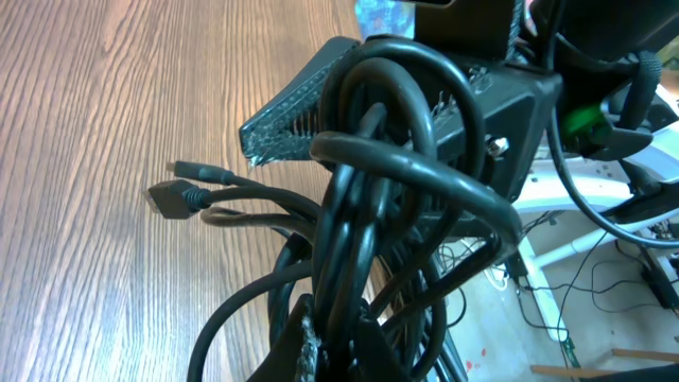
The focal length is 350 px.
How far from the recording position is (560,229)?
5.632ft

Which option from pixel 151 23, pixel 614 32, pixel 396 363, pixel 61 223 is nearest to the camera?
pixel 396 363

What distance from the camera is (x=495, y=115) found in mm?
118

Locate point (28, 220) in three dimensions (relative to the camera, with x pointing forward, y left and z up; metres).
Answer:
(0.354, 0.324, -0.030)

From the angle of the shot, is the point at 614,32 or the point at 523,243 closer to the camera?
the point at 614,32

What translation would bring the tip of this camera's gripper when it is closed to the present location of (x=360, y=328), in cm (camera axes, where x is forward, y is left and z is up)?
(-2.1, -0.5, 0.4)

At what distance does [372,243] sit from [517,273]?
1.75 metres

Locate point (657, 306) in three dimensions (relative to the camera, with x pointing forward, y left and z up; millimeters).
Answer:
(1745, -1616, -584)

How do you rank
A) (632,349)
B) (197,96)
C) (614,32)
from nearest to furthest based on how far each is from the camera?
1. (614,32)
2. (197,96)
3. (632,349)

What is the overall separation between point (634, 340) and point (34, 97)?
7.395 ft

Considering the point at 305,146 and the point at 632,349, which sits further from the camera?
the point at 632,349

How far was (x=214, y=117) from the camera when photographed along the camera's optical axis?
0.49 m

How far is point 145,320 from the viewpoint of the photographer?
1.130 feet

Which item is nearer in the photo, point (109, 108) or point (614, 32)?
point (614, 32)

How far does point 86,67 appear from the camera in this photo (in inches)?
18.22

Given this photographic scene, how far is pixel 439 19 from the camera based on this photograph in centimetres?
15.4

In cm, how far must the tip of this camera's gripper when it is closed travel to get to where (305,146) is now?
9.1

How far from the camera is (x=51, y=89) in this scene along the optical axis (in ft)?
1.42

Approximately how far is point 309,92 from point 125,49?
1.579 feet

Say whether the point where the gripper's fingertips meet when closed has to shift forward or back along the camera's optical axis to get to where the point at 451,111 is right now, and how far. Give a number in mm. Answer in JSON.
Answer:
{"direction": "forward", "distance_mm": 20}

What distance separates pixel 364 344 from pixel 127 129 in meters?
0.47

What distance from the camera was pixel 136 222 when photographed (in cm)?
38.7

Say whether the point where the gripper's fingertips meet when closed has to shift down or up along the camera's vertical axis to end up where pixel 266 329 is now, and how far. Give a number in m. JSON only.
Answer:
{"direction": "down", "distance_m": 0.116}

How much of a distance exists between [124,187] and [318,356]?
1.340ft

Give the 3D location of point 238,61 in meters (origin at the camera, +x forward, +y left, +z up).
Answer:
(0.554, 0.165, 0.211)

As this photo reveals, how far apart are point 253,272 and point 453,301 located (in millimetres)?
1229

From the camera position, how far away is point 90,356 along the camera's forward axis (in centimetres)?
31.7
